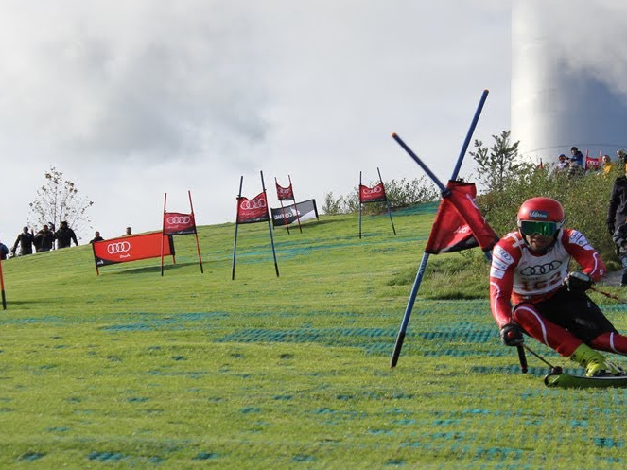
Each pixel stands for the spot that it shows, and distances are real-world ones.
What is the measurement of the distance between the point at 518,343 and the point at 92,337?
5676 millimetres

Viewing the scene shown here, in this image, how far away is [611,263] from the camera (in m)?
18.8

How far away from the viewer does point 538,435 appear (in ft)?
21.9

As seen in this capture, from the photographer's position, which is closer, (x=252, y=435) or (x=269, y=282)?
(x=252, y=435)

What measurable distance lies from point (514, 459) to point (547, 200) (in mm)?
2961

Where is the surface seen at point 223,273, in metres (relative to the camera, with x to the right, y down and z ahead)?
(-2.15, 0.93, 27.02)

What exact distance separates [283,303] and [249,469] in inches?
468

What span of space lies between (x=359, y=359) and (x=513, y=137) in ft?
141

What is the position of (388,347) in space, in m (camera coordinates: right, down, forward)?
(0.77, 1.15, 11.43)

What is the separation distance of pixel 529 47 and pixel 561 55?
71.0 inches

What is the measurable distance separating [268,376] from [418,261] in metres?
15.7

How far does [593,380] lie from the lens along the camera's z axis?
840cm

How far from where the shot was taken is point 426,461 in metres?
5.88

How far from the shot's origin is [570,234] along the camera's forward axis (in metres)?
8.78

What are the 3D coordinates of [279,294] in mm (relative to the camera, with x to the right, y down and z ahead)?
(-593, 1044, 19652)

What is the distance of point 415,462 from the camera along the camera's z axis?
5.85 metres

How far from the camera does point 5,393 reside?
8328mm

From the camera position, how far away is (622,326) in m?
12.2

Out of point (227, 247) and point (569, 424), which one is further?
point (227, 247)

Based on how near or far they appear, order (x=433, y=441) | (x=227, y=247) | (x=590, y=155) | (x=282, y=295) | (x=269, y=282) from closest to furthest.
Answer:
(x=433, y=441) → (x=282, y=295) → (x=269, y=282) → (x=227, y=247) → (x=590, y=155)

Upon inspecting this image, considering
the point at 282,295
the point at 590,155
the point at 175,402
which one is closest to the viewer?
the point at 175,402

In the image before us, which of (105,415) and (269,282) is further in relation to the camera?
(269,282)

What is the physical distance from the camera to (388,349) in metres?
11.3
